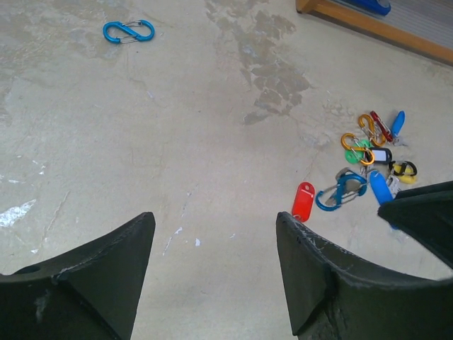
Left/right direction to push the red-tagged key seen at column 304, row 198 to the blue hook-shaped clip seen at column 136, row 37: left.
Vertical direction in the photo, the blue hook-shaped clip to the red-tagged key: down.
